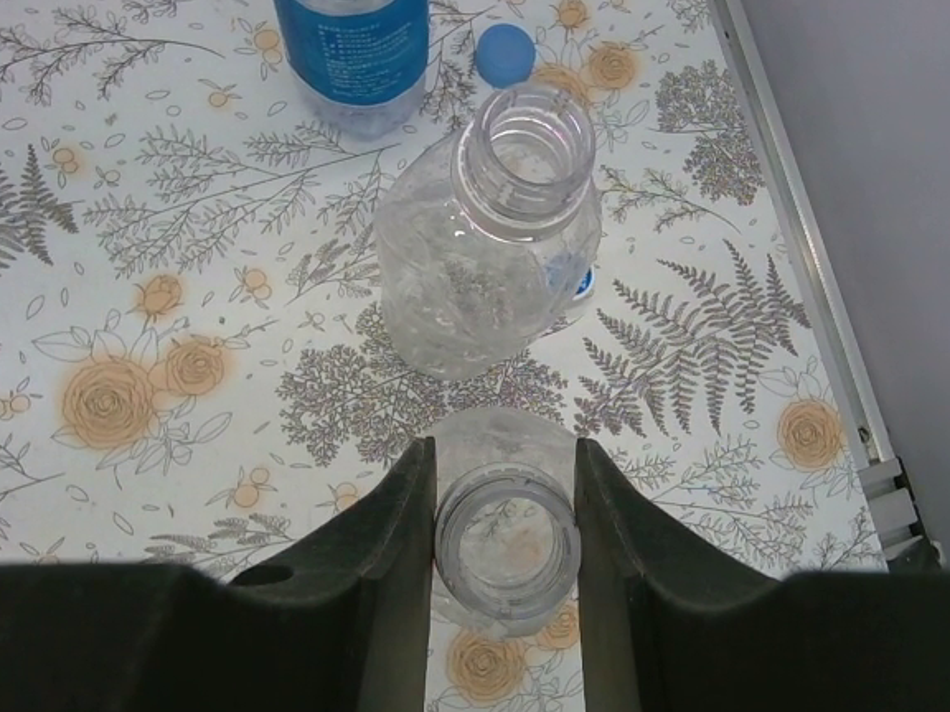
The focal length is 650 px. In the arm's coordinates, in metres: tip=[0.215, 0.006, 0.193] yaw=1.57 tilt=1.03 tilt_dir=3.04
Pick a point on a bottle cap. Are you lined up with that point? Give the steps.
Bottle cap: pixel (503, 48)
Spot straight below the gripper: (456, 463)
Gap right in the picture ≈ 0.022 m
Gap up in the picture ≈ 0.223 m
Picture right, in the arm's axes = (cos(yaw), sin(yaw)) = (cos(1.57), sin(1.57)) = (0.001, 1.000)
Picture up, in the arm's axes = (-sin(yaw), cos(yaw)) = (-1.000, 0.001)
Move = gap right × picture right + gap up × picture up = 0.022 × (0.001, 1.000) + 0.223 × (-1.000, 0.001) = (-0.223, 0.022) m
Target = tip + move = (0.215, 0.006) + (-0.223, 0.022) = (-0.008, 0.028) m
Distance to move = √((-0.223)² + 0.022²) = 0.224 m
Lined up (within 0.02 m)? 0.224 ≥ 0.02, so no
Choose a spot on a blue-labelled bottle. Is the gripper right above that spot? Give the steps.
Blue-labelled bottle: pixel (353, 27)
Spot straight below the gripper: (456, 463)
Gap right in the picture ≈ -0.048 m
Gap up in the picture ≈ 0.163 m
Picture right, in the arm's axes = (cos(yaw), sin(yaw)) = (cos(1.57), sin(1.57)) = (0.001, 1.000)
Picture up, in the arm's axes = (-sin(yaw), cos(yaw)) = (-1.000, 0.001)
Move = gap right × picture right + gap up × picture up = -0.048 × (0.001, 1.000) + 0.163 × (-1.000, 0.001) = (-0.163, -0.048) m
Target = tip + move = (0.215, 0.006) + (-0.163, -0.048) = (0.052, -0.042) m
Distance to move = √((-0.163)² + (-0.048)²) = 0.170 m
Lined up (within 0.02 m)? 0.170 ≥ 0.02, so no
